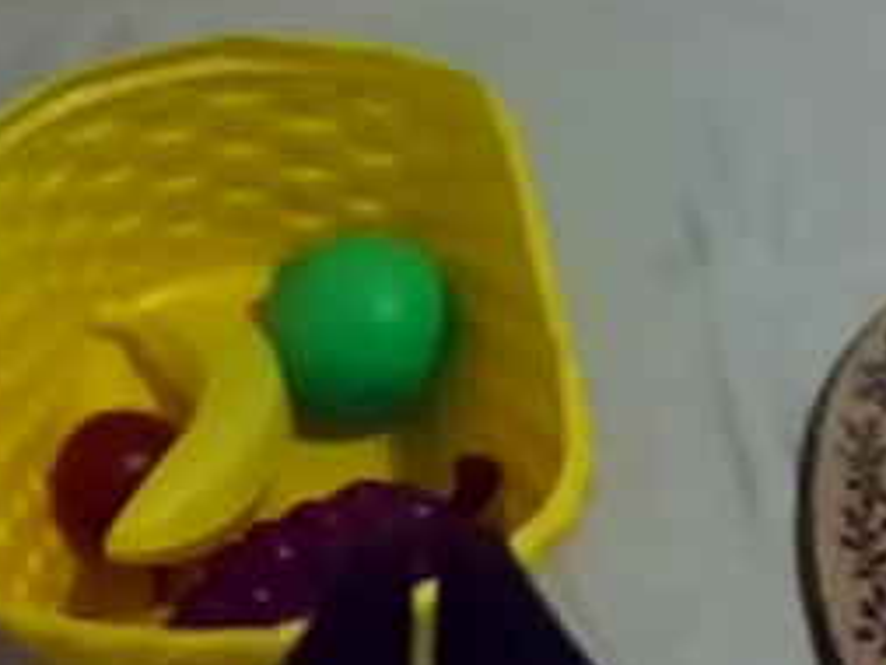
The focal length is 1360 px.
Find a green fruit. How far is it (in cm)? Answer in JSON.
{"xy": [358, 323], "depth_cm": 44.8}
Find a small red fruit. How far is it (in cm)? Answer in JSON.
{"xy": [99, 470], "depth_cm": 42.6}
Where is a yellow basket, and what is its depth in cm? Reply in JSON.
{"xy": [5, 484], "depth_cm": 40.2}
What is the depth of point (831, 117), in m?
0.589
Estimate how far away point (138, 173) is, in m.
0.483
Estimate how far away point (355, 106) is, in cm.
47.8
